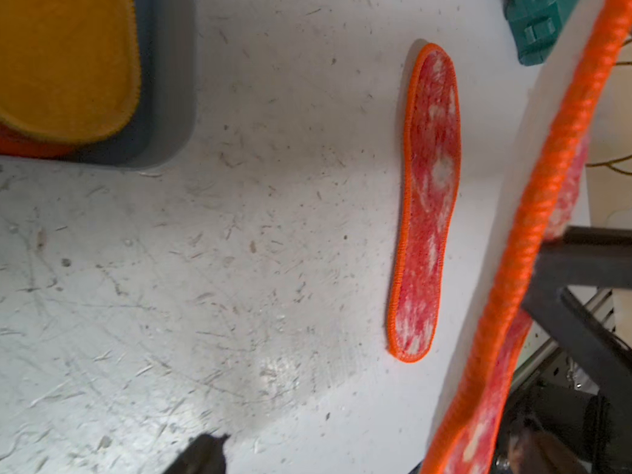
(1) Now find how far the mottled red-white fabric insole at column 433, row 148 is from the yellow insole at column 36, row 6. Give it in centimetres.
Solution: 25.5 centimetres
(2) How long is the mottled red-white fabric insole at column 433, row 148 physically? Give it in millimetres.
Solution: 243 millimetres
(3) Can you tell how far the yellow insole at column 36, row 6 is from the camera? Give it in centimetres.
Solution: 15.5 centimetres
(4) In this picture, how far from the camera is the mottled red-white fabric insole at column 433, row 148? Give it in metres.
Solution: 0.337 metres
